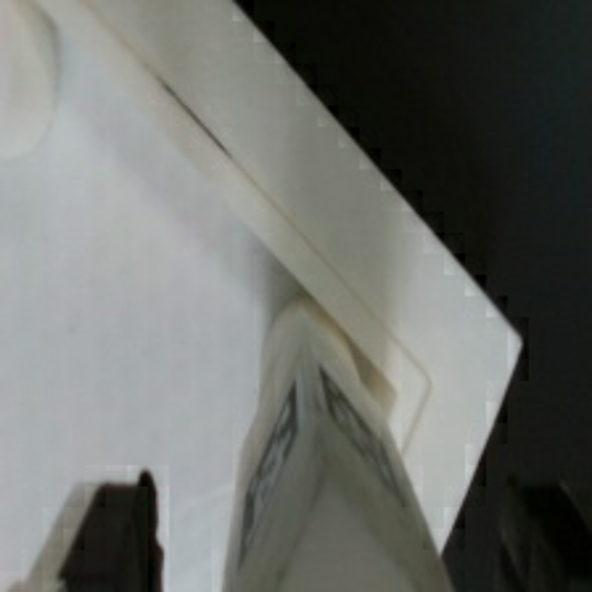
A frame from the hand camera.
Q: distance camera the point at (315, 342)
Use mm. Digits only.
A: 111
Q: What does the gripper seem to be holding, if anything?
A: Apparently a pale piece with dark patterned patches
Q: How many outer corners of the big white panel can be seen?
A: One outer corner is in view.
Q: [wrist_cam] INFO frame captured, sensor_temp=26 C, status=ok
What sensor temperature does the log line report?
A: 26 C
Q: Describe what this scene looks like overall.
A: A blurry close-up shows a white panel with a ridge running along its edge, set against a very dark background. A pale, tapered piece with dark patterned patches reaches up from the bottom, and dark shapes show in both lower corners.
